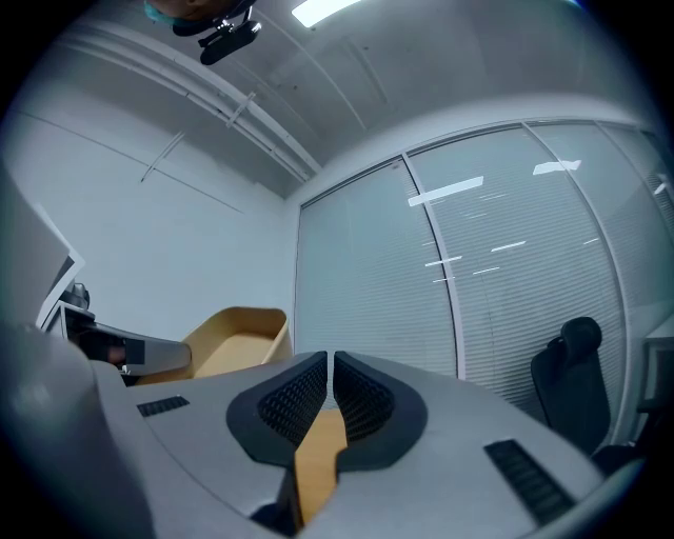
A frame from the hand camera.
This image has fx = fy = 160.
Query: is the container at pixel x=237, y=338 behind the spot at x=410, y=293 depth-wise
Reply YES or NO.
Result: NO
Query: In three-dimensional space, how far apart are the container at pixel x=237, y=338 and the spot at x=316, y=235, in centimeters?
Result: Approx. 111.9 centimeters
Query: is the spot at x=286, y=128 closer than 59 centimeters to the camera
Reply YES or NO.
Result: NO
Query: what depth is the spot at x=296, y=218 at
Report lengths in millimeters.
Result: Approx. 1404 millimeters
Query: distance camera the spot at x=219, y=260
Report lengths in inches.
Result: Approx. 35.8 inches
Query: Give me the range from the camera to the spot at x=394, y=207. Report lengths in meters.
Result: Approx. 0.948 meters
